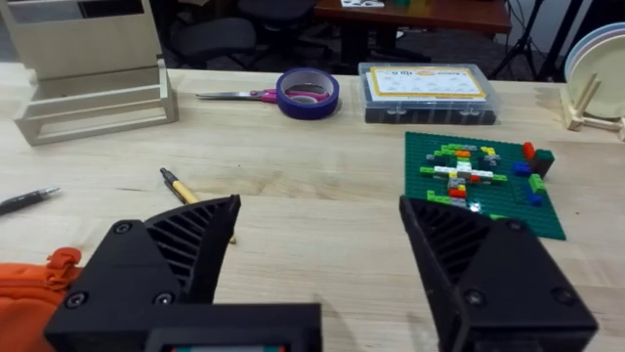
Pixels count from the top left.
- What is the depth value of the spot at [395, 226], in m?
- Around 0.375m.
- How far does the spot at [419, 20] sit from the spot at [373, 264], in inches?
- Around 44.6in.
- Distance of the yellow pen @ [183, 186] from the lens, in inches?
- Around 15.9in.
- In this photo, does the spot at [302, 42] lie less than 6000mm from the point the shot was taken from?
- Yes.
